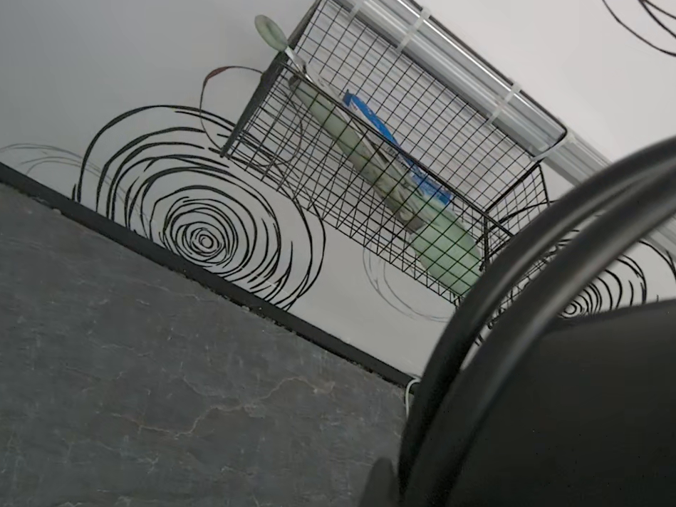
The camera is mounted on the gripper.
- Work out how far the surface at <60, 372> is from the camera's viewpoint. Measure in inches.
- Around 20.9 inches.
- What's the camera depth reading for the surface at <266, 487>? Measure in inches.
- Around 22.1 inches.
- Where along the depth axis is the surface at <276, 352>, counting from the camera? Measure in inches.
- Around 25.9 inches.
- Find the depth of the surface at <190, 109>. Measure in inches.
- Around 22.4 inches.
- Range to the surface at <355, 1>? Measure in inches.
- Around 15.7 inches.
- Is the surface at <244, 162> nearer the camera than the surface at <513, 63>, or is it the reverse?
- The surface at <513, 63>.
